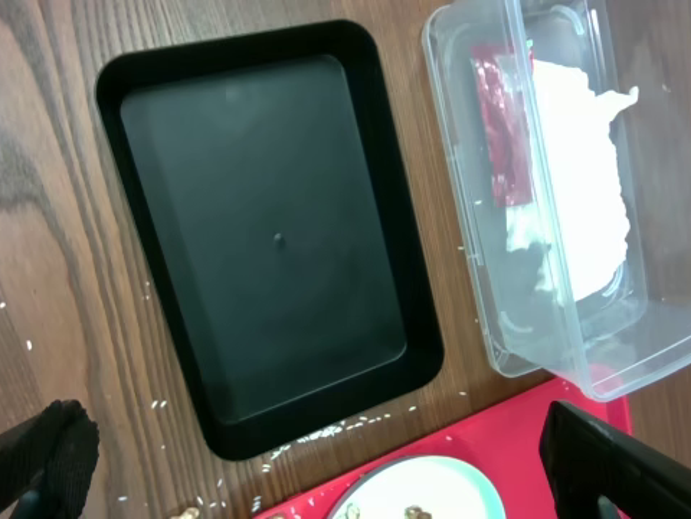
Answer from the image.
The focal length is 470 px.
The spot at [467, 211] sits 16.0 inches from the camera.
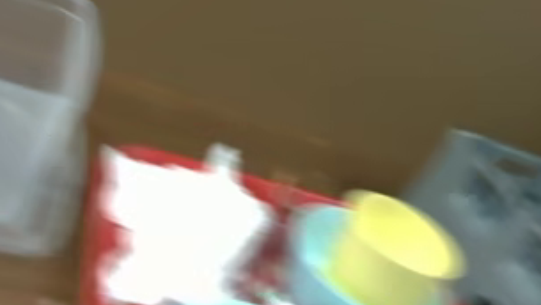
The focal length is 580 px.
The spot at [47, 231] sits 13.8 inches from the camera.
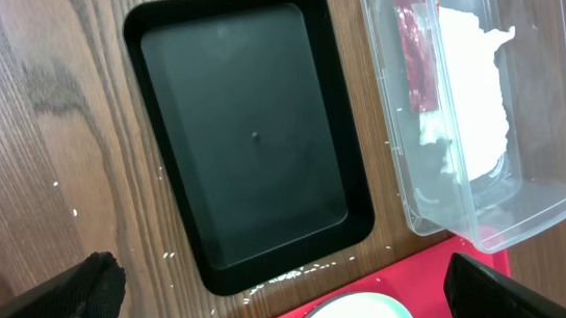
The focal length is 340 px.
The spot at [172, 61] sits 12.7 inches from the camera.
